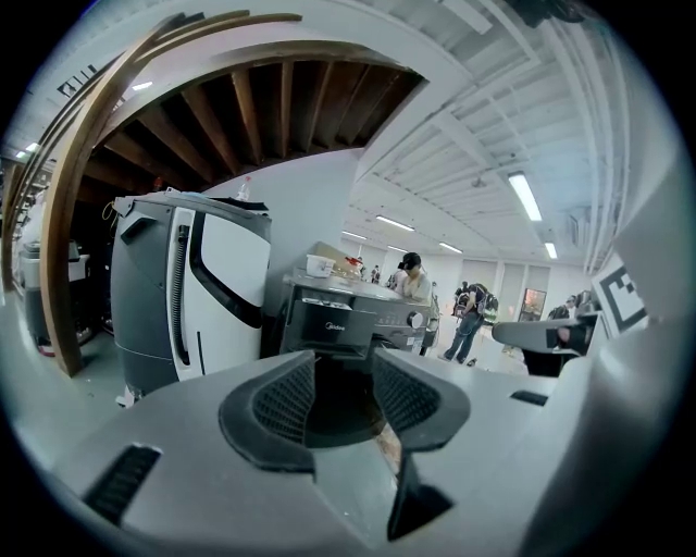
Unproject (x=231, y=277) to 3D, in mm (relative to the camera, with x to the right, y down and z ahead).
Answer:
(-411, 5, 510)

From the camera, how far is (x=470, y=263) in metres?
5.42

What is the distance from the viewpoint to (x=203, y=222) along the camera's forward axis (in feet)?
1.38

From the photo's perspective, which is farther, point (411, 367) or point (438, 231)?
point (438, 231)

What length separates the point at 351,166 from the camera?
1.85m

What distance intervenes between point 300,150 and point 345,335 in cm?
192.6

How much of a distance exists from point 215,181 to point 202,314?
61.53 inches

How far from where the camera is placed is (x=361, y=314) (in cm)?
38.8

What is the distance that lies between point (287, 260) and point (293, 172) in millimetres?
973

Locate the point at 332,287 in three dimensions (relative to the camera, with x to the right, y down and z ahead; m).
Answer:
(-0.052, 0.039, 0.565)

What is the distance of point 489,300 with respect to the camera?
214.9cm

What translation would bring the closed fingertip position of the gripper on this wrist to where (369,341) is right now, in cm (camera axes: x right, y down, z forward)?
(4.8, 11.2, 29.0)

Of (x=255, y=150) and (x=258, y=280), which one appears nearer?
(x=258, y=280)

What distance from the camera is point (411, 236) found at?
16.967ft

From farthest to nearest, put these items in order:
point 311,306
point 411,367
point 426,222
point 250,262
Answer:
point 426,222 → point 250,262 → point 311,306 → point 411,367

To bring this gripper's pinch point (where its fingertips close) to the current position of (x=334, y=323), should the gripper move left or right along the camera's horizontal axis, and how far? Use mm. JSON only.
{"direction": "left", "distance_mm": 38}

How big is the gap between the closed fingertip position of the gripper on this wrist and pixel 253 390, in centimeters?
7.2

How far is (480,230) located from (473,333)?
2.72 metres

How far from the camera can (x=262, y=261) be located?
62.7 cm

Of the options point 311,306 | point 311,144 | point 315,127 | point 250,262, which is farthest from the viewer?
point 311,144

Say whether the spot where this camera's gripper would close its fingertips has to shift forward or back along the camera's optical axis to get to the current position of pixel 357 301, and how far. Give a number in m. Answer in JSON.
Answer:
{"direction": "forward", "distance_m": 0.424}

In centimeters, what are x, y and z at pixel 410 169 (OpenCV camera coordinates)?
(97.2, -165.4, 217.3)

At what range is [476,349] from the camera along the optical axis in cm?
238.4

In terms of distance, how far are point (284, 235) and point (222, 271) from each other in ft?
4.22

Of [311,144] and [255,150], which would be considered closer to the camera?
[255,150]

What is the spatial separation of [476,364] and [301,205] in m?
3.80

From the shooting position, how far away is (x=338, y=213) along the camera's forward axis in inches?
75.53
